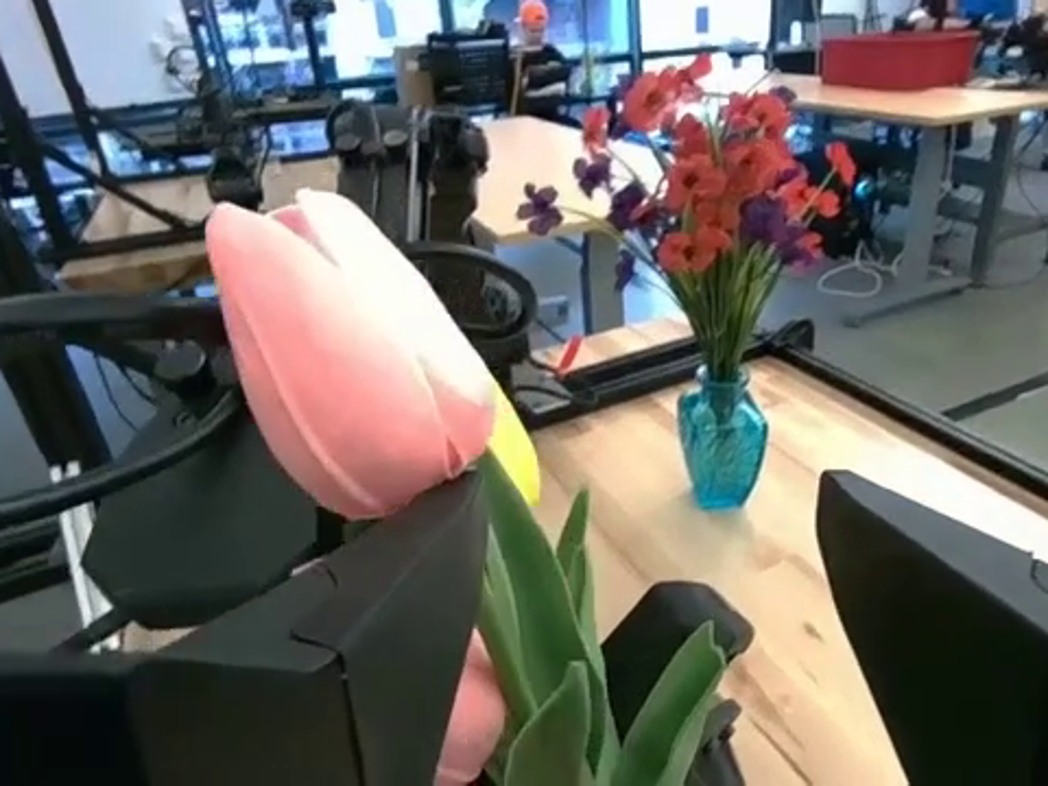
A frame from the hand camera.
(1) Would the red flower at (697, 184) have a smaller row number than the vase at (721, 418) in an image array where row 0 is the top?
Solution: yes
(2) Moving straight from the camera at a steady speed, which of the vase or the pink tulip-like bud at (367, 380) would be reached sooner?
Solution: the pink tulip-like bud
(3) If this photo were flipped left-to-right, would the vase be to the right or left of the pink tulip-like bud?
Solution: left
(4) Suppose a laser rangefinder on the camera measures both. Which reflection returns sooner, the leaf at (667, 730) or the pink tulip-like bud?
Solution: the pink tulip-like bud
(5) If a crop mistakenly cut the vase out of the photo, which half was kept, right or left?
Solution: left
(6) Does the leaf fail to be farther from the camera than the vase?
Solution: yes
